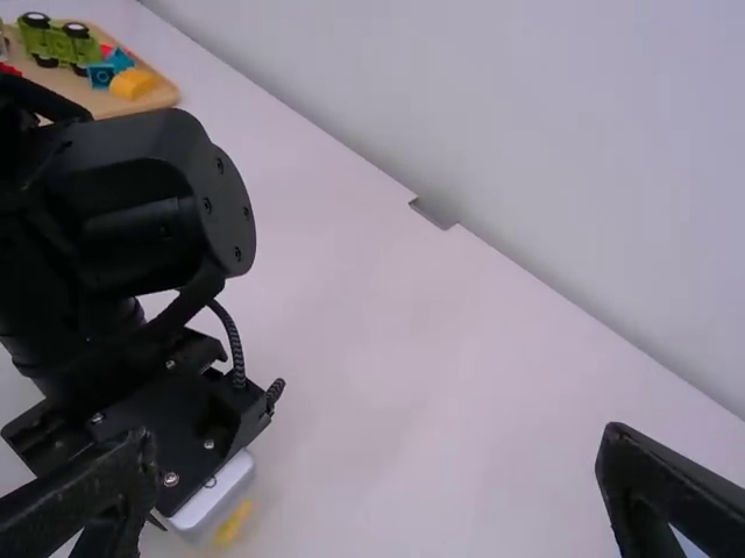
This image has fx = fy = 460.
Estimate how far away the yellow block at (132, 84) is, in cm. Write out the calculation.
True size: about 4.1 cm
Edges: (123, 71), (141, 96)
Apparent size = sqrt((141 - 123)^2 + (96 - 71)^2) = 31 px
Depth = focal length * true size / apparent size = 460 * 4.1 / 31 = 60.8 cm
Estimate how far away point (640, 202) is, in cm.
46.7
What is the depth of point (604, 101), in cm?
44.6
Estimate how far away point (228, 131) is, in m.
0.615
